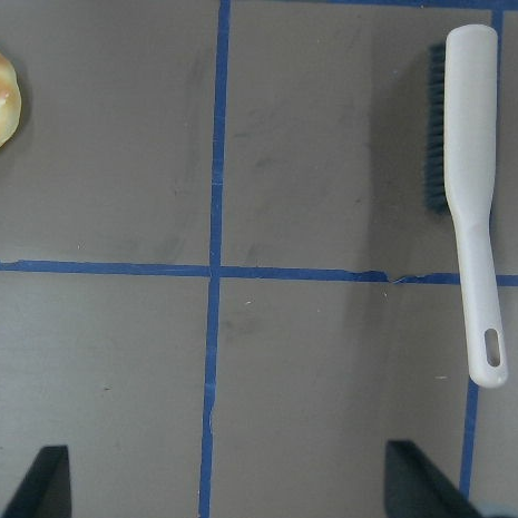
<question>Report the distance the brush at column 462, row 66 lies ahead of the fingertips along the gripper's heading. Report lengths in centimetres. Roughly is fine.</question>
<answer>Approx. 25 centimetres</answer>
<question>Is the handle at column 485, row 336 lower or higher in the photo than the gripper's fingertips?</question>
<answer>Higher</answer>
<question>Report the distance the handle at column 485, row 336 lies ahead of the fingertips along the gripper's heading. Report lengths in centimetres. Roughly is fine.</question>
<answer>Approx. 22 centimetres</answer>
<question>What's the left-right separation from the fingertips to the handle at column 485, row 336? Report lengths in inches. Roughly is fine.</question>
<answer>Right 8 inches</answer>
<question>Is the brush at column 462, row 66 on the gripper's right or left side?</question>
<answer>Right</answer>
